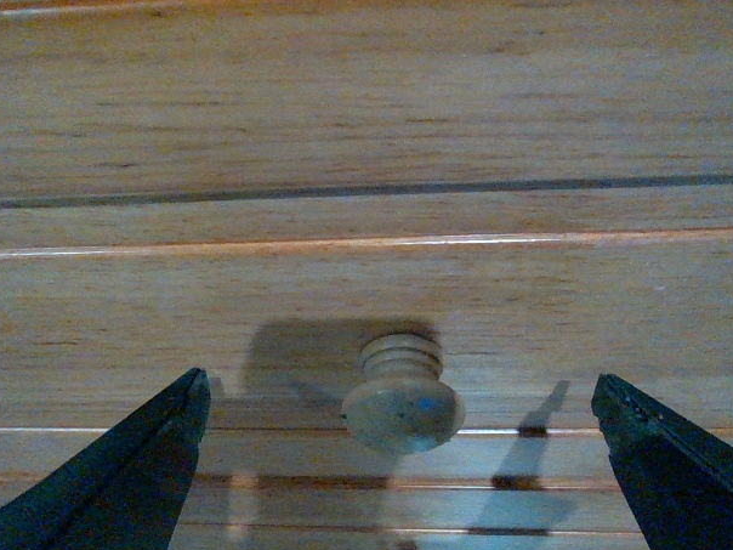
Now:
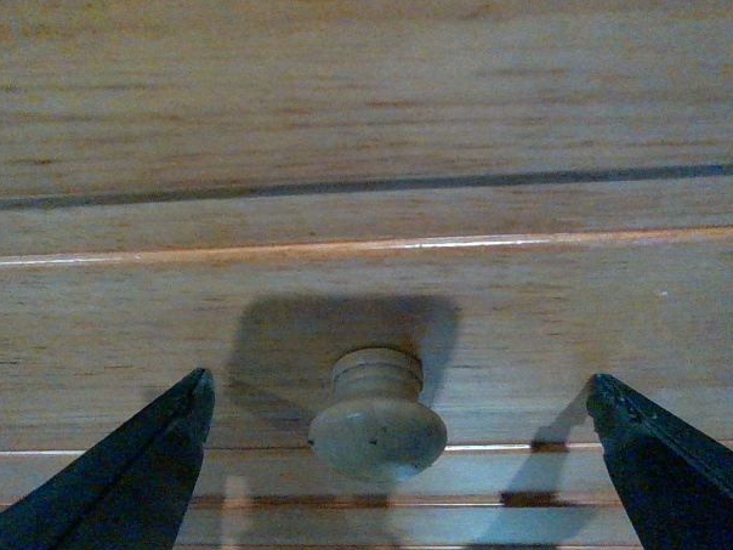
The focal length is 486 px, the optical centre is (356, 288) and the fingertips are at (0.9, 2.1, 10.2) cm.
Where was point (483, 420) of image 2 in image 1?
[494, 404]
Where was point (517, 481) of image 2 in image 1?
[505, 465]
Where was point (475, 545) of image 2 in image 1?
[473, 529]
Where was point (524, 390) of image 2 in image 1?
[533, 376]
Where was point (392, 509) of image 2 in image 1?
[397, 491]
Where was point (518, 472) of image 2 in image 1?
[506, 456]
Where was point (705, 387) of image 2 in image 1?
[698, 376]
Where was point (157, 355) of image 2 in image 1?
[193, 342]
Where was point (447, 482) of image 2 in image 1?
[446, 465]
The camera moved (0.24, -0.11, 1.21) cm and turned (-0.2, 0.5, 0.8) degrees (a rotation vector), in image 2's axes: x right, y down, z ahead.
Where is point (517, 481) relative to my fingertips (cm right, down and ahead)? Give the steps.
Match in image 1: (505, 465)
Lens distortion: small
Corrected for the turn = (505, 465) rotated by (0.2, -0.5, -0.8) degrees = (503, 461)
Shift in y = 461 - 481 = -20 px
Pixels from centre = 461 - 288 = 173 px
Depth = (focal length × move down - pixels from centre × move ahead) / shift = (486 × (-0.11) - 173 × 1.21) / (-20) = (-53.46 - 209.33) / (-20) = -262.79 / (-20) = 13.1 cm
Right of the camera = (x - centre x) × depth / focal length = (517 - 356) × 13.1 / 486 = 4.3 cm
Down from the camera = (y - centre y) × depth / focal length = (481 - 288) × 13.1 / 486 = 5.2 cm
From the fingertips = (right, down, depth) - fingertips = (4.3, 5.2, 13.1) - (0.9, 2.1, 10.2) = (3.4, 3.1, 2.9) cm
Is that point where the fingertips would close? no
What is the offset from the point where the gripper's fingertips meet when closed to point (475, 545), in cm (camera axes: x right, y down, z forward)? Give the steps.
Match in image 1: (473, 529)
Lens distortion: small
Corrected for the turn = (473, 529) rotated by (0.2, -0.5, -0.8) degrees = (472, 525)
Shift in y = 525 - 545 = -20 px
Pixels from centre = 525 - 288 = 237 px
Depth = (focal length × move down - pixels from centre × move ahead) / shift = (486 × (-0.11) - 237 × 1.21) / (-20) = (-53.46 - 286.77) / (-20) = -340.23 / (-20) = 17.0 cm
Right of the camera = (x - centre x) × depth / focal length = (475 - 356) × 17.0 / 486 = 4.2 cm
Down from the camera = (y - centre y) × depth / focal length = (545 - 288) × 17.0 / 486 = 9.0 cm
From the fingertips = (right, down, depth) - fingertips = (4.2, 9.0, 17.0) - (0.9, 2.1, 10.2) = (3.3, 6.9, 6.8) cm
Is that point where the fingertips would close? no
